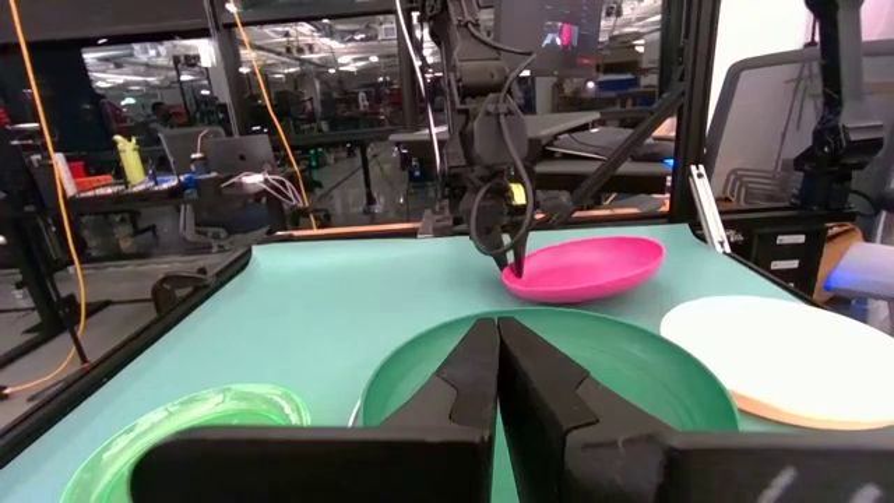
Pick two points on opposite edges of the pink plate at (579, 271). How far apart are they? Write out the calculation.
Real size ≈ 18.8 cm
Opposite edges: (505, 283), (662, 257)
Apparent size = √((662 - 505)² + (283 - 257)²) = 159 px
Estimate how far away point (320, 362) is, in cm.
45.0
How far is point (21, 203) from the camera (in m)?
1.862
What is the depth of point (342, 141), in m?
3.632
